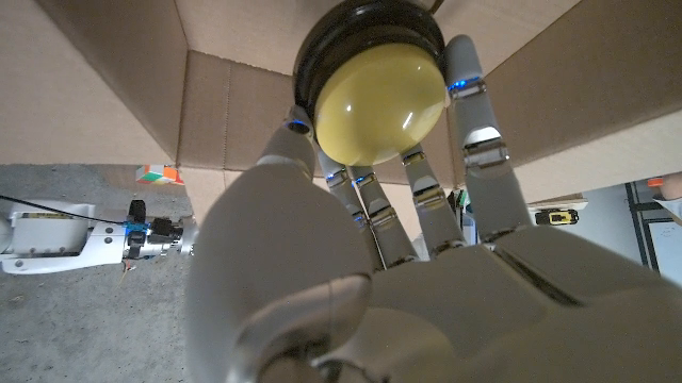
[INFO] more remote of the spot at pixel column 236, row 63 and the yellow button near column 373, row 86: The spot at pixel column 236, row 63
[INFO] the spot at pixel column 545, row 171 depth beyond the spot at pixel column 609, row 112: 0.06 m
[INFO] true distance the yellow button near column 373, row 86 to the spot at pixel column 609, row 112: 0.17 m
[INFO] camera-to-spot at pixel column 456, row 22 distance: 0.19 m
